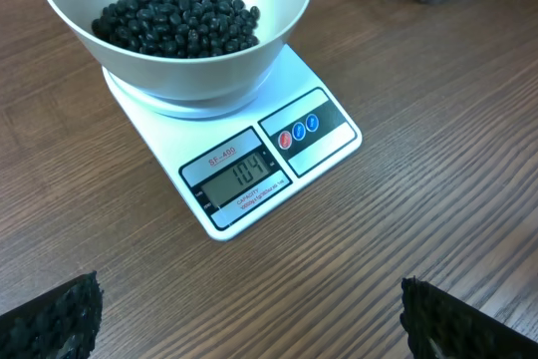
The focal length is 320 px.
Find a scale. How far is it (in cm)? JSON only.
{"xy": [241, 156], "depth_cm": 24.6}
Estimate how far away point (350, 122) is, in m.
0.27
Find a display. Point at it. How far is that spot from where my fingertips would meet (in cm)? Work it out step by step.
Where the fingertips would meet: pixel (255, 295), depth ≈ 9.5 cm
Display: pixel (236, 179), depth ≈ 24.0 cm
Forward = object depth − fingertip depth = 24.0 − 9.5 = 14.5 cm
Right of the fingertips ≈ -1.6 cm
Down from the fingertips ≈ -3.5 cm
Total distance = √(forward² + right² + down²) = √(14.5² + (-1.6)² + (-3.5)²) = 15.0 cm
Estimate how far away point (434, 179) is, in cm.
28.5
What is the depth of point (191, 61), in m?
0.17
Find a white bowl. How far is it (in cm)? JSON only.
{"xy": [174, 79], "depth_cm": 18.5}
